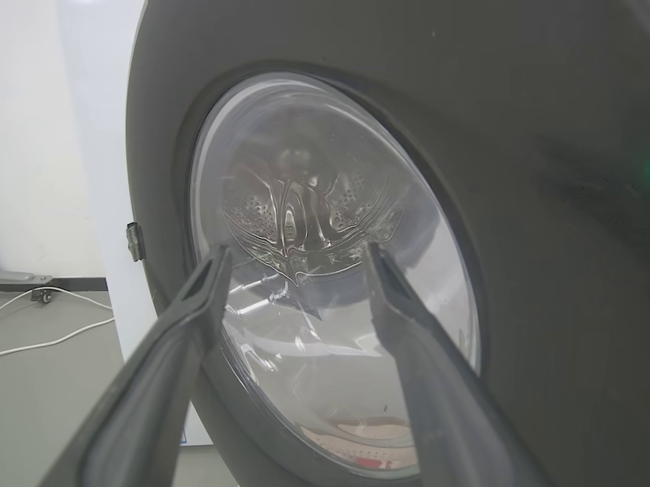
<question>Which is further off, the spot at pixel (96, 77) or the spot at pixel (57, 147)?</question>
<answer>the spot at pixel (57, 147)</answer>
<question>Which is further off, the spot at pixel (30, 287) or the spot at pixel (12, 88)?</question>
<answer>the spot at pixel (30, 287)</answer>
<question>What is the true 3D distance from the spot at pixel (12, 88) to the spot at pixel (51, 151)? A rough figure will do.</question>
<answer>7 inches</answer>
